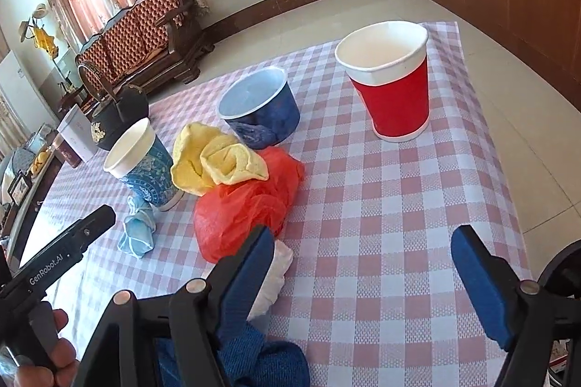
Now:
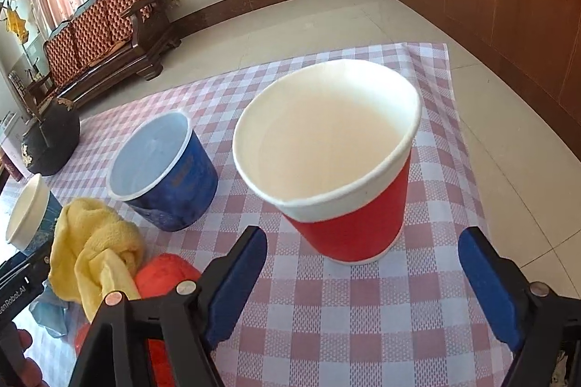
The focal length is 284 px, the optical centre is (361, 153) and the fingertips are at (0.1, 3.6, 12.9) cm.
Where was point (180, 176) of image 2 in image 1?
[281, 101]
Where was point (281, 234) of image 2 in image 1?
[351, 134]
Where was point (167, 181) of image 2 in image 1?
[272, 102]
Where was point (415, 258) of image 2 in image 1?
[438, 135]
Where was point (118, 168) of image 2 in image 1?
[223, 106]
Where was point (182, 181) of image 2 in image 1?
[282, 104]
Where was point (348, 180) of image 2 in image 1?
[394, 59]
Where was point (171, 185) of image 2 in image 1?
[275, 105]
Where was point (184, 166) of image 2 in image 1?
[283, 95]
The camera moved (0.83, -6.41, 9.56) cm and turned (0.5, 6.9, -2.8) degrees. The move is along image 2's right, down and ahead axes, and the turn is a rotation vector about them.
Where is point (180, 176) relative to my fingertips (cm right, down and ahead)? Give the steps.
Match in image 1: (281, 101)
Lens distortion: too large to triangulate
Estimated depth ≈ 14.7 cm
Right of the camera ≈ -11.0 cm
Down from the camera ≈ 1.4 cm
Offset = (right, down, depth) - fingertips = (-11.0, 1.4, 14.7) - (0.1, 3.6, 12.9) = (-11.1, -2.2, 1.8) cm
Between the fingers? no
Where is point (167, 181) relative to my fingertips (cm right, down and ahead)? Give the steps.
Match in image 1: (272, 102)
Lens distortion: too large to triangulate
Estimated depth ≈ 13.7 cm
Right of the camera ≈ -11.4 cm
Down from the camera ≈ 1.7 cm
Offset = (right, down, depth) - fingertips = (-11.4, 1.7, 13.7) - (0.1, 3.6, 12.9) = (-11.5, -1.9, 0.8) cm
Between the fingers? no
